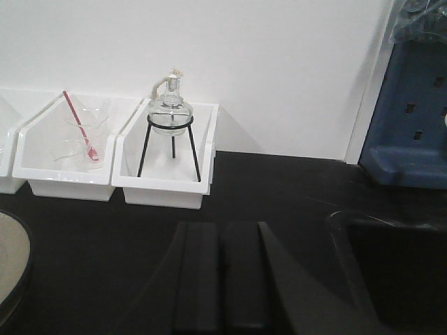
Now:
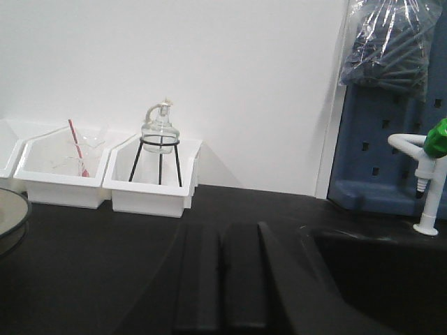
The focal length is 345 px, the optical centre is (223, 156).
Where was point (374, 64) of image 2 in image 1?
[440, 16]
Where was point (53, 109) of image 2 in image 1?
[44, 73]
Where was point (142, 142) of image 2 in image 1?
[151, 123]
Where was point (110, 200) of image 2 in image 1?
[121, 189]
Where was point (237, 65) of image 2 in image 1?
[259, 12]
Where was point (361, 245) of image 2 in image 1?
[398, 235]
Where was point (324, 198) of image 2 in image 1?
[355, 164]
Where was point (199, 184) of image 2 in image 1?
[217, 152]
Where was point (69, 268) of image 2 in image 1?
[85, 300]
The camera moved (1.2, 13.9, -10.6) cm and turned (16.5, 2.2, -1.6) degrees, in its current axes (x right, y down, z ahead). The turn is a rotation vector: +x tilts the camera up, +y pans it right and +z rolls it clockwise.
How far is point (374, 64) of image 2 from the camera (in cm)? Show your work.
Same point in image 1: (440, 16)
Lens distortion: small
With the camera's turn undone = (440, 16) rotated by (-16.5, -2.2, 1.6) degrees = (411, 129)
Disparity in y = 129 − 64 = 65 px
Pixels from centre = 129 − 156 = -27 px
Depth = (focal length × move down − pixels from centre × move ahead) / disparity = (345 × 13.9 − (-27) × (-10.6)) / 65 = (4795.5 − 286.2) / 65 = 4509.3 / 65 = 69.4 cm
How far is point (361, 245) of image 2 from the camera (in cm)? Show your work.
Same point in image 1: (398, 235)
Lens distortion: small
With the camera's turn undone = (398, 235) rotated by (-16.5, -2.2, 1.6) degrees = (397, 353)
Disparity in y = 353 − 245 = 108 px
Pixels from centre = 353 − 156 = 197 px
Depth = (focal length × move down − pixels from centre × move ahead) / disparity = (345 × 13.9 − 197 × (-10.6)) / 108 = (4795.5 − (-2088.2)) / 108 = 6883.7 / 108 = 63.7 cm
